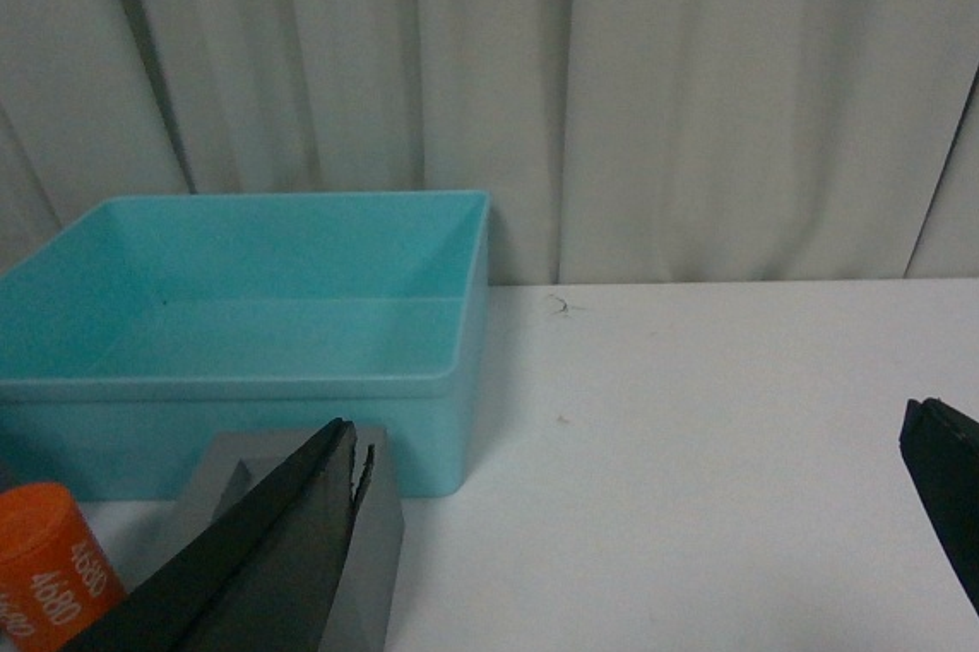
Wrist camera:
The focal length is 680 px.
Which way is the cylinder at [53, 565] from the gripper, left or right?
left
My fingers need to get to the gray cube at [373, 538]. Left or right, up or down, forward or back, by how much each in mm?
left: 91; down: 199; forward: 138
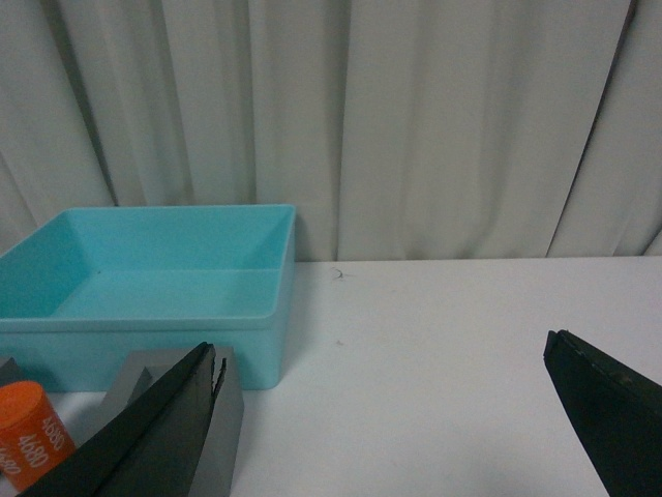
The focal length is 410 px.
Which way is the square-recess cube at [222, 425] from the gripper, left or right?
left
My fingers need to get to the orange cylinder at [29, 430]. Left or right, up or down, forward or back, by how much each in mm?
left: 231; down: 194; forward: 119
